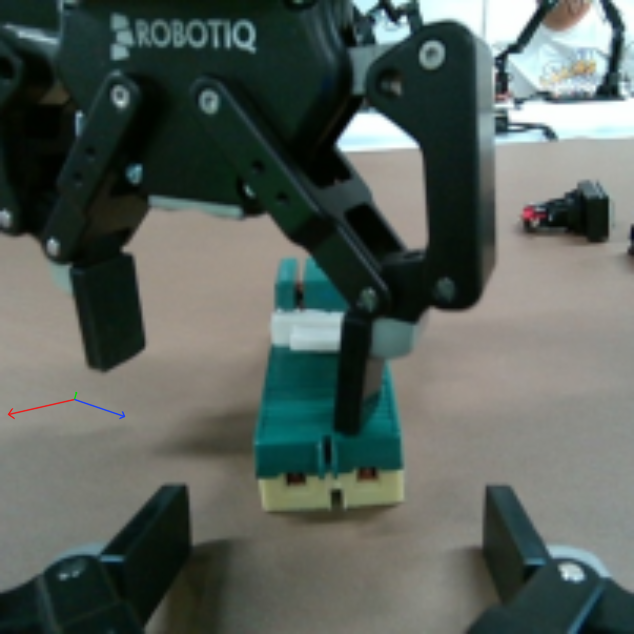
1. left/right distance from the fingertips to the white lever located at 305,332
That's 0.010m left.
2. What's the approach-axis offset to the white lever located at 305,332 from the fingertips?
Close to 0.010m.
